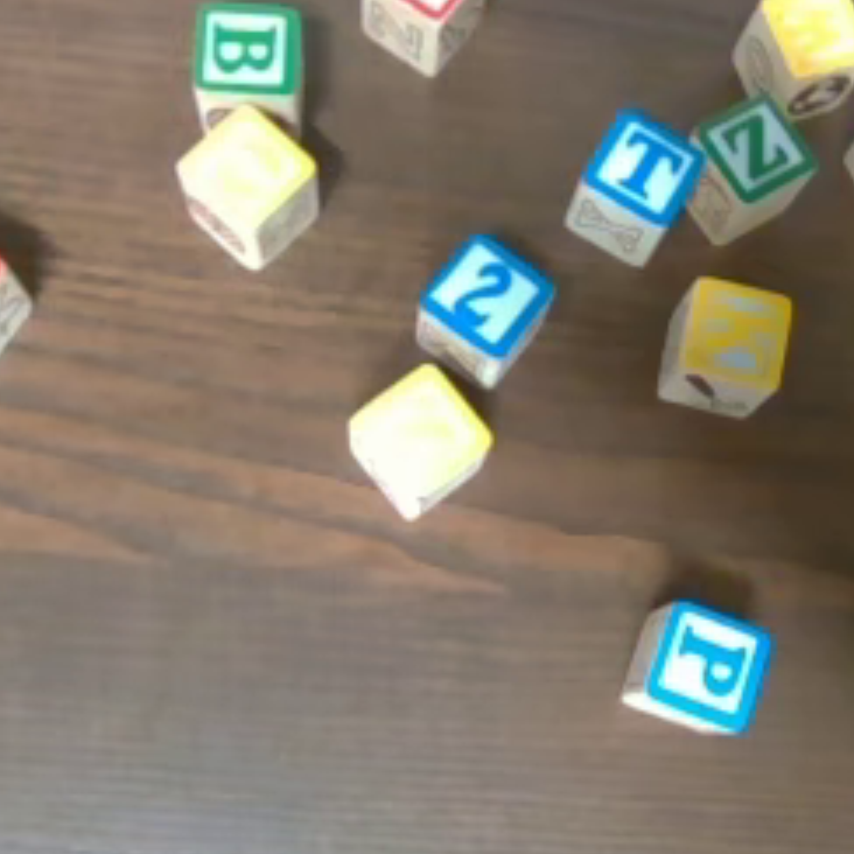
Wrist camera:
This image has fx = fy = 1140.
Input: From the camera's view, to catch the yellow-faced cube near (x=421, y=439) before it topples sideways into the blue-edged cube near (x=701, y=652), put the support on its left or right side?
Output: right
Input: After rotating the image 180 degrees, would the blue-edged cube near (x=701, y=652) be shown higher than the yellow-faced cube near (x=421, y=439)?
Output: yes
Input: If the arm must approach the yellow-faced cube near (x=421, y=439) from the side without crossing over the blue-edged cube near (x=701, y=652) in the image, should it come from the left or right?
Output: left
